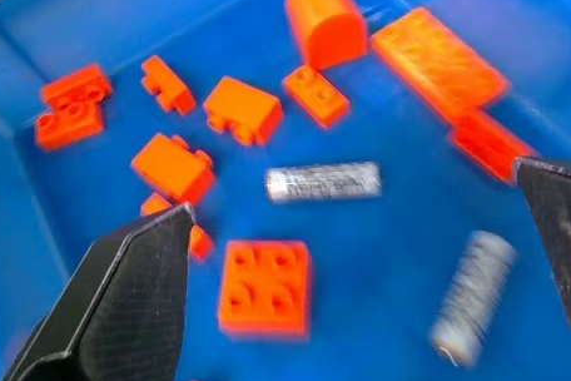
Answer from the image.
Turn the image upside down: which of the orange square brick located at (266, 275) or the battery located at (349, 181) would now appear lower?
the battery
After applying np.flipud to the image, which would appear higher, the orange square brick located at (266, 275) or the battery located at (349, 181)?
the orange square brick
